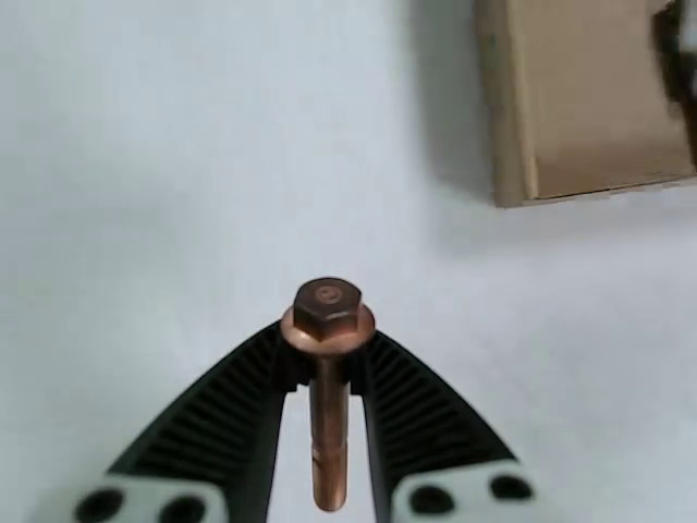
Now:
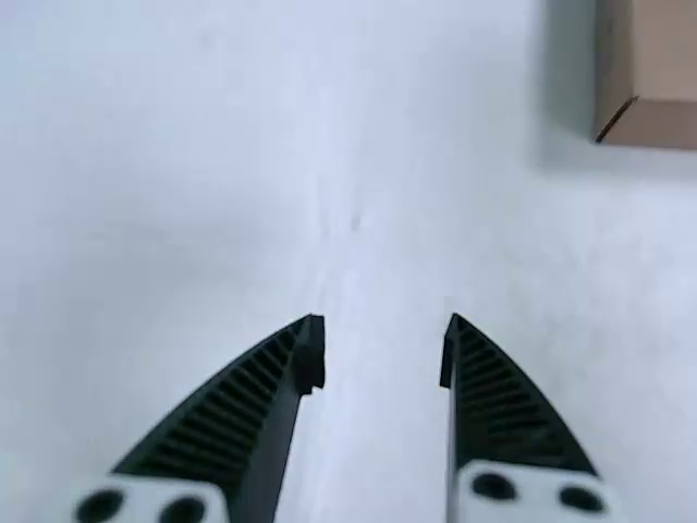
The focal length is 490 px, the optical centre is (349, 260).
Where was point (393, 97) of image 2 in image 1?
[242, 189]
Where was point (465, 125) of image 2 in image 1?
[338, 209]
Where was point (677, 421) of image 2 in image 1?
[630, 498]
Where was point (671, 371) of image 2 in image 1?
[617, 449]
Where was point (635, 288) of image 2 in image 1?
[566, 368]
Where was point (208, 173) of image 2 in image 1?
[55, 339]
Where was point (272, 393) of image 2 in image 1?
on the gripper
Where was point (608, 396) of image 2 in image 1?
[557, 490]
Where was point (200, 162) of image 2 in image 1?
[41, 327]
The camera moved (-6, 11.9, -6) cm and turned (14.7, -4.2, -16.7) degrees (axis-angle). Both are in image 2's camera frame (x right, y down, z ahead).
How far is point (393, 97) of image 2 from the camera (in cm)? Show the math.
In image 1: (242, 189)
Lens distortion: small
Corrected for the turn = (242, 189) rotated by (-14.7, 4.2, 16.7) degrees = (286, 292)
Parallax in y = 292 − 97 = 195 px
Pixels from centre = 292 − 260 = 32 px
Depth = (focal length × move down − pixels from centre × move ahead) ÷ parallax = (490 × 11.9 − 32 × (-6)) ÷ 195 = (5831 − (-192)) ÷ 195 = 6023 ÷ 195 = 30.9 cm
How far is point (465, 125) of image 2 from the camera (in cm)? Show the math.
In image 1: (338, 209)
Lens distortion: small
Corrected for the turn = (338, 209) rotated by (-14.7, 4.2, 16.7) degrees = (371, 338)
Parallax in y = 338 − 125 = 213 px
Pixels from centre = 338 − 260 = 78 px
Depth = (focal length × move down − pixels from centre × move ahead) ÷ parallax = (490 × 11.9 − 78 × (-6)) ÷ 213 = (5831 − (-468)) ÷ 213 = 6299 ÷ 213 = 29.6 cm
